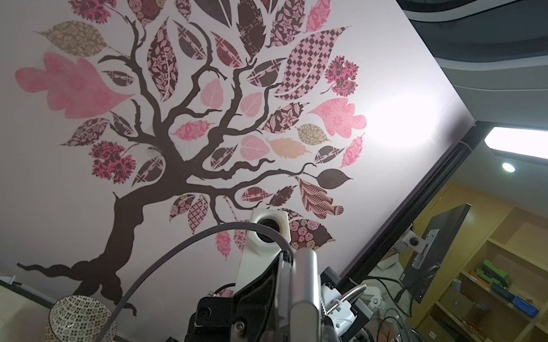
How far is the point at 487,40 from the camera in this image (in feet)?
7.397

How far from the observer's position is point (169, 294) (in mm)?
706

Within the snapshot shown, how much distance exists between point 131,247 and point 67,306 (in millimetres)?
153

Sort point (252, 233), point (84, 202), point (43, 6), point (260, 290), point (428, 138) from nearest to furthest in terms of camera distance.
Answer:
point (260, 290) → point (252, 233) → point (43, 6) → point (84, 202) → point (428, 138)

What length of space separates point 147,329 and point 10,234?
1.116 ft

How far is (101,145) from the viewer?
24.08 inches

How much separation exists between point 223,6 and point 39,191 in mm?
505

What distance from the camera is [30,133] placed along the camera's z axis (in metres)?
0.585

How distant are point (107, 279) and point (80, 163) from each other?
0.249 metres

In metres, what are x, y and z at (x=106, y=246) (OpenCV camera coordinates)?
(-0.362, 0.156, 0.652)

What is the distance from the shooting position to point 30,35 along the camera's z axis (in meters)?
0.557

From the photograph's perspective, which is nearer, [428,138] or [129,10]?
[129,10]

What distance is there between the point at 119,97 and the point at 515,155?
875mm

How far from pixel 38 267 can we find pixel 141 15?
0.528m

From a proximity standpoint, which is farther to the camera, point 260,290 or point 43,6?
point 43,6

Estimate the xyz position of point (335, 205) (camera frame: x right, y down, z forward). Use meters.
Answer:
(0.166, 0.085, 0.747)

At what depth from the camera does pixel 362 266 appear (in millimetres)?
774

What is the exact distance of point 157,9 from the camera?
58.5cm

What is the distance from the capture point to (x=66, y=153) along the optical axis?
23.71 inches

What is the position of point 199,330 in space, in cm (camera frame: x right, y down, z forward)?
(-4.4, 9.2, 17.6)

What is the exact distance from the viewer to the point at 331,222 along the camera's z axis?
2.478 ft

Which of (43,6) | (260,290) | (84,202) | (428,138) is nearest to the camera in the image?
(260,290)

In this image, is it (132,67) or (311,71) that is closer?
(132,67)
